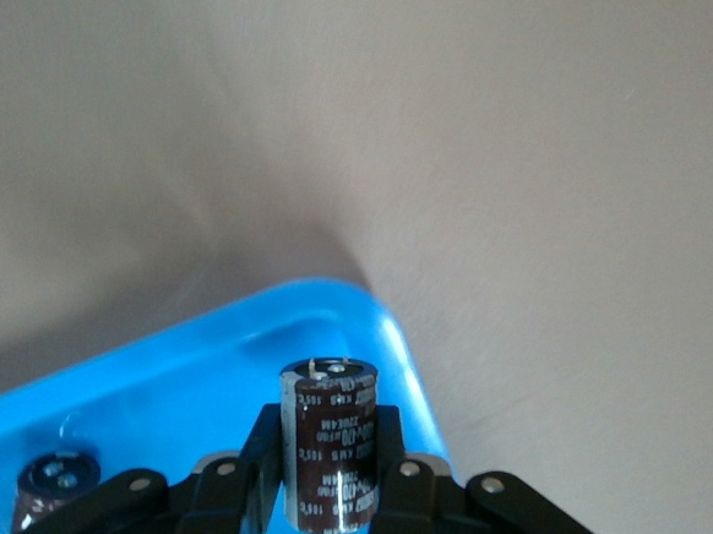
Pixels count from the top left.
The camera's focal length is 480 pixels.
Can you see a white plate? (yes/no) No.
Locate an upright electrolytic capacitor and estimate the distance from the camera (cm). (327, 441), 13 centimetres
